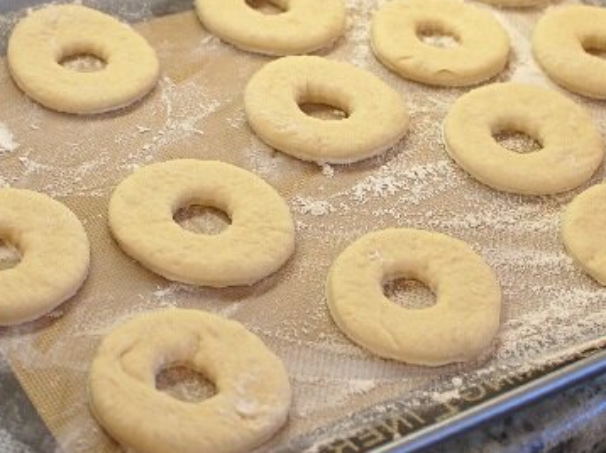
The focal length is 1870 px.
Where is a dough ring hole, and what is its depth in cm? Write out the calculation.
Position in the image: (185, 382)
Opposite edges: (156, 374), (215, 392)
Apparent size = √((215 - 156)² + (392 - 374)²) = 62 px
Physical size ≈ 2.4 cm
Distance = focal length · physical size / apparent size = 1870 · 2.4 / 62 = 72.4 cm
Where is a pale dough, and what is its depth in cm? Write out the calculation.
Position in the image: (176, 418)
Opposite edges: (90, 374), (288, 399)
Apparent size = √((288 - 90)² + (399 - 374)²) = 200 px
Physical size ≈ 7.5 cm
Distance = focal length · physical size / apparent size = 1870 · 7.5 / 200 = 70.1 cm
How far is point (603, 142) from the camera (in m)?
0.877
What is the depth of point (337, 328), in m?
0.758
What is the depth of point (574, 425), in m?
0.729
